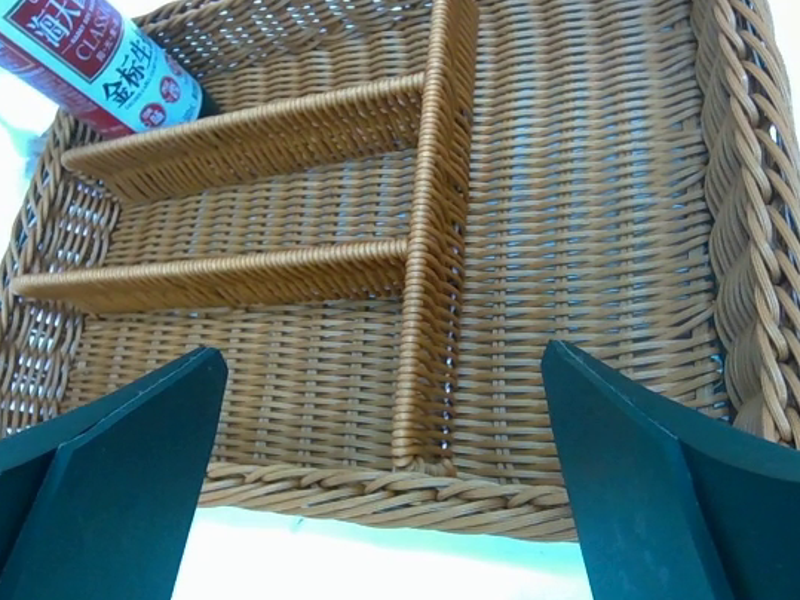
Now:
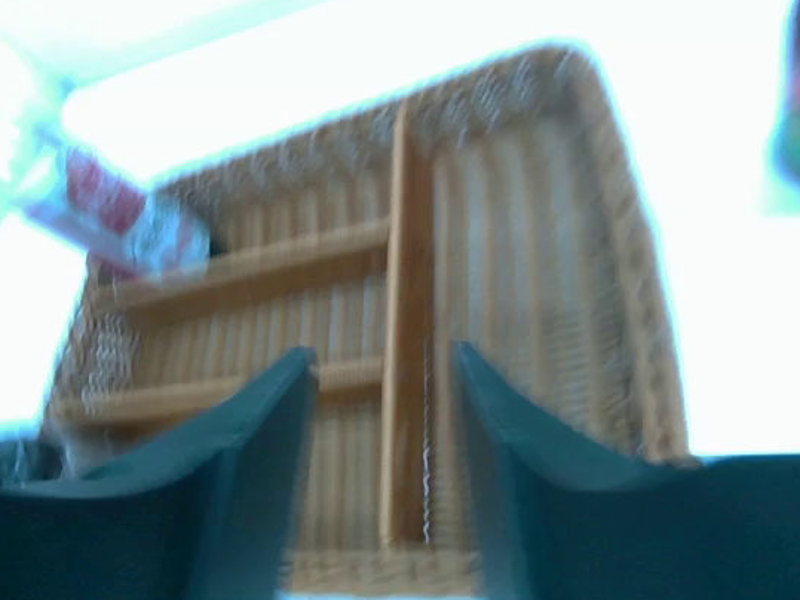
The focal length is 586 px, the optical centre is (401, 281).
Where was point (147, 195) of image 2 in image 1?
[124, 31]
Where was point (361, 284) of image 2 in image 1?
[379, 161]
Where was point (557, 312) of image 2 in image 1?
[623, 203]
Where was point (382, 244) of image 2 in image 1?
[412, 101]
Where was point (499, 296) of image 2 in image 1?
[550, 180]
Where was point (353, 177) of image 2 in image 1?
[377, 28]
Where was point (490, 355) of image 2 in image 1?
[535, 250]
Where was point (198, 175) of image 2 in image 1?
[189, 13]
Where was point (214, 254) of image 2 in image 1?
[206, 115]
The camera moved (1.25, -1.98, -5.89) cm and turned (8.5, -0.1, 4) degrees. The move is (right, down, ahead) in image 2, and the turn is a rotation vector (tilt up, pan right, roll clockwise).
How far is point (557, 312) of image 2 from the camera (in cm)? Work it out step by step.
Same point in image 1: (623, 203)
Lens distortion: small
Without the rotation = (623, 203) rotated by (-8.5, 0.1, -4) degrees = (619, 275)
Shift in x = 619 - 557 = 62 px
Pixels from centre = 619 - 401 = 218 px
Depth = (focal length * move right - pixels from centre * move ahead) / shift = (586 * 1.25 - 218 * (-5.89)) / 62 = (732.5 - (-1284.02)) / 62 = 2016.52 / 62 = 32.5 cm
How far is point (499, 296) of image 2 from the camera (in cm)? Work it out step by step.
Same point in image 1: (550, 180)
Lens distortion: small
Without the rotation = (550, 180) rotated by (-8.5, 0.1, -4) degrees = (544, 258)
Shift in x = 544 - 499 = 45 px
Pixels from centre = 544 - 401 = 143 px
Depth = (focal length * move right - pixels from centre * move ahead) / shift = (586 * 1.25 - 143 * (-5.89)) / 45 = (732.5 - (-842.27)) / 45 = 1574.77 / 45 = 35.0 cm
